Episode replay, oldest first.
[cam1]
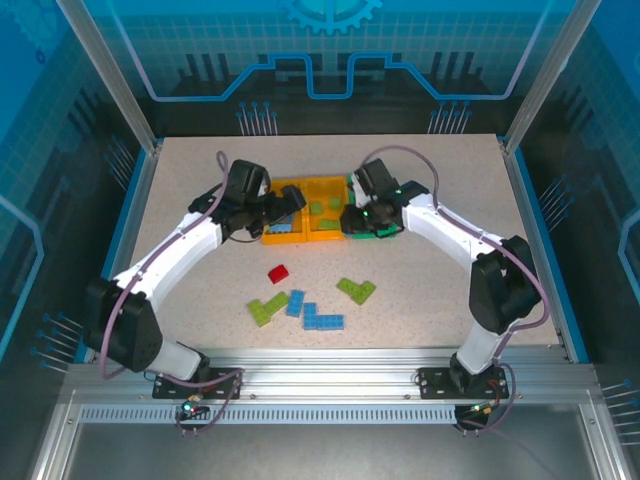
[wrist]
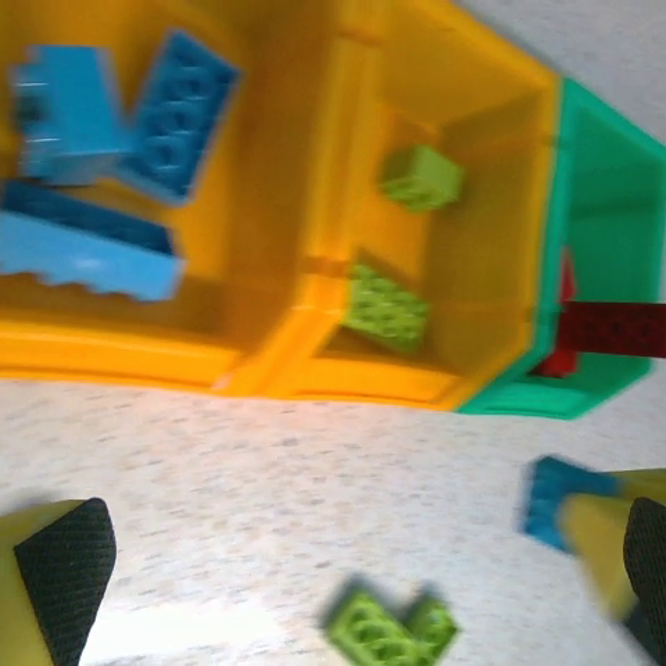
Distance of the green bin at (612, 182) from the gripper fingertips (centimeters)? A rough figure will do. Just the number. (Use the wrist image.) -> 34
